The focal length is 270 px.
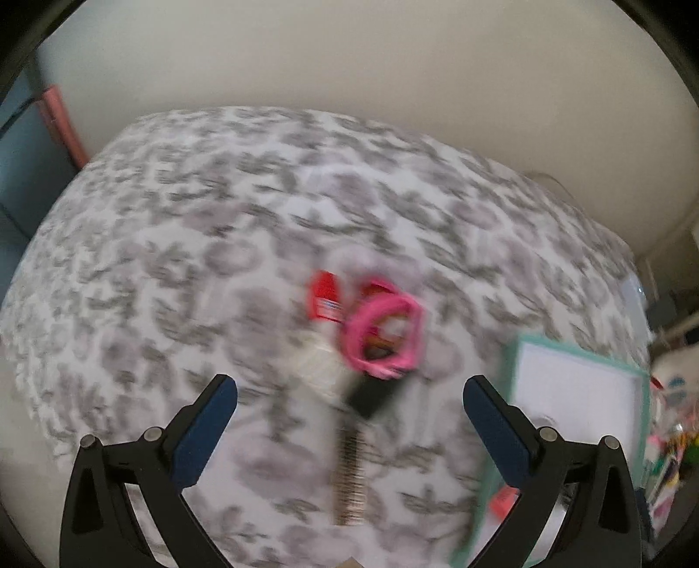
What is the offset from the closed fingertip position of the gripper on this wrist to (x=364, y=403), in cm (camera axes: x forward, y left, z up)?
(4.0, -1.1, -3.4)

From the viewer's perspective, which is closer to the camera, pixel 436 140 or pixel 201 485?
pixel 201 485

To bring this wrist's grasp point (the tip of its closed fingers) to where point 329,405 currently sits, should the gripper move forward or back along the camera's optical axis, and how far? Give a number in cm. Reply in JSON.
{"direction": "forward", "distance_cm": 7.1}

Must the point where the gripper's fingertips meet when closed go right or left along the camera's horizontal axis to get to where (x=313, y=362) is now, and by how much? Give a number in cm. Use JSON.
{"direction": "left", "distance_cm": 2.3}

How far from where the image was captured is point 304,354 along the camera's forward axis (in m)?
0.166

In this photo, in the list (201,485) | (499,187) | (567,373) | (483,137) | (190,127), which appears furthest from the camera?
(190,127)

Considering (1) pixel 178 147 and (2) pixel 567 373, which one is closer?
(2) pixel 567 373

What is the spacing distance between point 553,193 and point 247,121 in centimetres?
54.7

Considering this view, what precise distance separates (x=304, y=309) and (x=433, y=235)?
156 mm

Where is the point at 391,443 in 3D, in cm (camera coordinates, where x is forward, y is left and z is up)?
(19.0, -3.4, -11.4)

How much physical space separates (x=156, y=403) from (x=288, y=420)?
0.429 feet

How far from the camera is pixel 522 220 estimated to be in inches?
11.56

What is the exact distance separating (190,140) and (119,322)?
341mm

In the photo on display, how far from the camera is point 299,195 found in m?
0.287

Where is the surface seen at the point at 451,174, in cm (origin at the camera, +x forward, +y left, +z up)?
(32.0, -14.1, 17.3)

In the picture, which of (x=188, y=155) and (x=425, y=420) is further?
(x=188, y=155)

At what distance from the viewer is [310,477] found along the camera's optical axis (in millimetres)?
177

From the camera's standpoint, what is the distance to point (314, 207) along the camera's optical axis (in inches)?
11.00

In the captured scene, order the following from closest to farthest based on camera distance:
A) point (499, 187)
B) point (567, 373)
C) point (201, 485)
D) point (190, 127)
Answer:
point (201, 485), point (567, 373), point (499, 187), point (190, 127)

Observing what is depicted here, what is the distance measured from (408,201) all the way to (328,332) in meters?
0.189

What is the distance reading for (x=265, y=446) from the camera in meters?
0.185

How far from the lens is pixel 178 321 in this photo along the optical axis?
223 mm

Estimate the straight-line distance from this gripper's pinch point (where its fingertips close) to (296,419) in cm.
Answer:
9.7

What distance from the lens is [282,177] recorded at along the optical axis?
302mm

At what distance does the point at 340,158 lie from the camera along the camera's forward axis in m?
0.321

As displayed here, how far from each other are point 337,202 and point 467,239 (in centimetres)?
15.1

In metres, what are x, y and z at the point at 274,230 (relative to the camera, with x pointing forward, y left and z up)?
(0.265, 0.077, 0.073)
